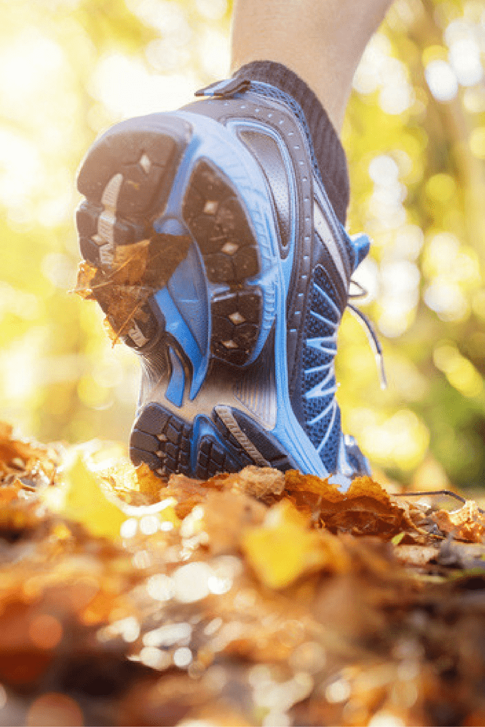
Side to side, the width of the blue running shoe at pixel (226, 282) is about 0.123 meters.
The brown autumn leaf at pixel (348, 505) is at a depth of 0.331 meters.
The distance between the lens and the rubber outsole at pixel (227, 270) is 0.357 meters.
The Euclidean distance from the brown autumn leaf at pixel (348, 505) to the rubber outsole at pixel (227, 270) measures 0.112 meters.
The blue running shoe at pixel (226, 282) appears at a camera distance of 0.360 meters.
